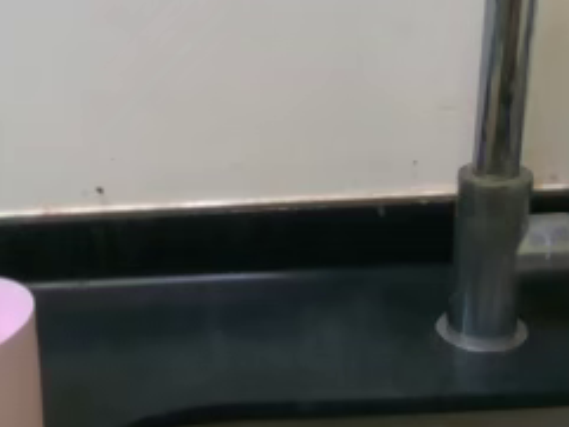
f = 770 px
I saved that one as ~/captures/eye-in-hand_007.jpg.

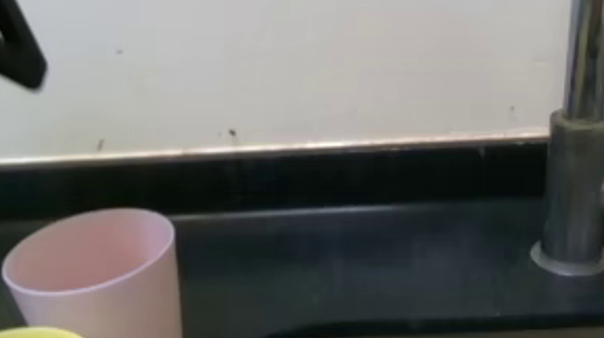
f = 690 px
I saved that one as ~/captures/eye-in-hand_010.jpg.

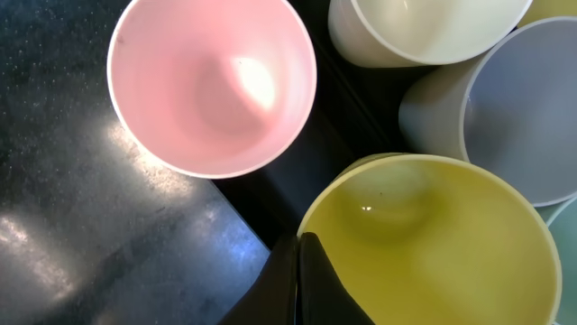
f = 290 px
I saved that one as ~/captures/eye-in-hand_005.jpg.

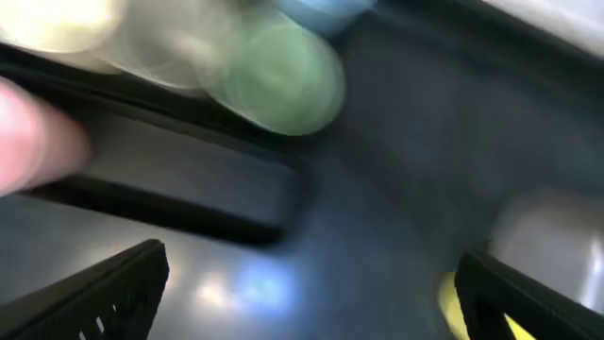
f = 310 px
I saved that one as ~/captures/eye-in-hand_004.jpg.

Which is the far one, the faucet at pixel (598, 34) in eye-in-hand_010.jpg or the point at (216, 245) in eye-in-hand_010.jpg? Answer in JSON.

{"answer": "point at (216, 245) in eye-in-hand_010.jpg"}

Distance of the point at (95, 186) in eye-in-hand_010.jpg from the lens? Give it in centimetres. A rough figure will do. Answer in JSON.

{"answer_cm": 53}

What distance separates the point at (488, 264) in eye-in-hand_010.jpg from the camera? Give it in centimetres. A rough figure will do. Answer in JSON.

{"answer_cm": 41}

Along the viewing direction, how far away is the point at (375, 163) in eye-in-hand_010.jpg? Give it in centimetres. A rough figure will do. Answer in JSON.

{"answer_cm": 50}

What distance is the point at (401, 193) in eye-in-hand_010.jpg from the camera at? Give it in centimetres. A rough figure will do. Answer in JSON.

{"answer_cm": 50}

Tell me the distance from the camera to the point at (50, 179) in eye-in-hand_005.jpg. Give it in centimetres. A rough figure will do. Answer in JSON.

{"answer_cm": 19}

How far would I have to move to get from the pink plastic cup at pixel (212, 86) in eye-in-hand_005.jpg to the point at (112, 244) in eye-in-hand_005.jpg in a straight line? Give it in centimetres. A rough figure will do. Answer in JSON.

{"answer_cm": 13}

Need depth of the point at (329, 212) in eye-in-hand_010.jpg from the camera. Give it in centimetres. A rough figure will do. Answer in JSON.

{"answer_cm": 49}

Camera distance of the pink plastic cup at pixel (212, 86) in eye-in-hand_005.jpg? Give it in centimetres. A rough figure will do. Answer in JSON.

{"answer_cm": 18}

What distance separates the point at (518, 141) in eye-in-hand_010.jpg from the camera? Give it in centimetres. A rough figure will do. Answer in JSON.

{"answer_cm": 49}

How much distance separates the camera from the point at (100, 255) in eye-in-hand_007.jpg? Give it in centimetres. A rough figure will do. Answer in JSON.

{"answer_cm": 50}

